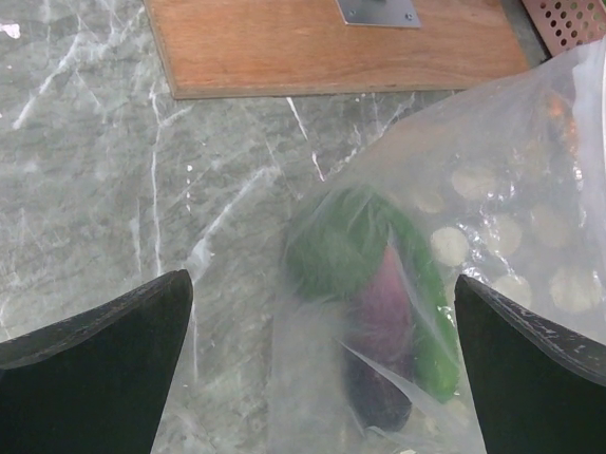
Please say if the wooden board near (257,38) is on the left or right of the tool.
Left.
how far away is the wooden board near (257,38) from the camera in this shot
About 0.365 m.
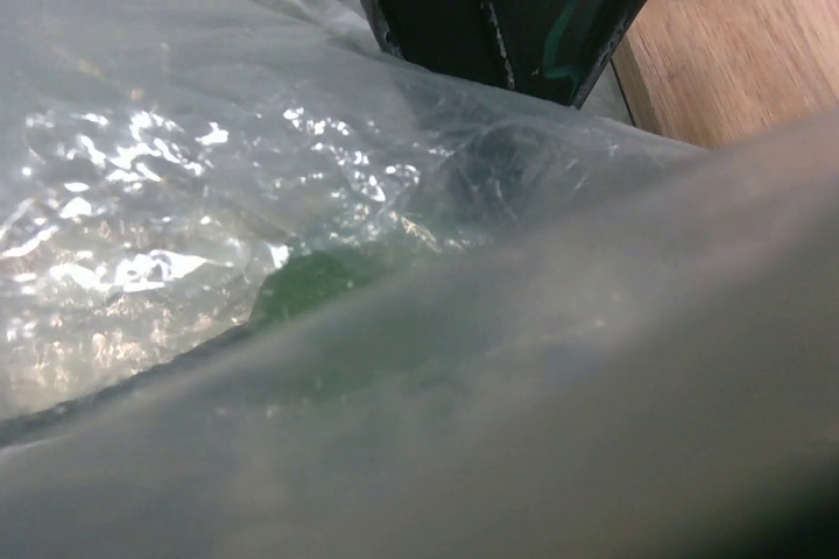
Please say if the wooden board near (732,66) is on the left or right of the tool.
Right.
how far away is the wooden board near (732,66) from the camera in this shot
About 0.219 m.
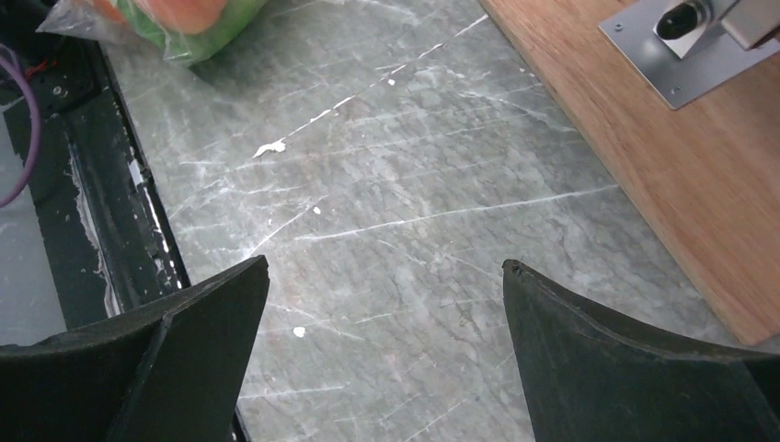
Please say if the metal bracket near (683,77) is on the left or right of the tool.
Right.
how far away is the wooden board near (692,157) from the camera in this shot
About 0.308 m.
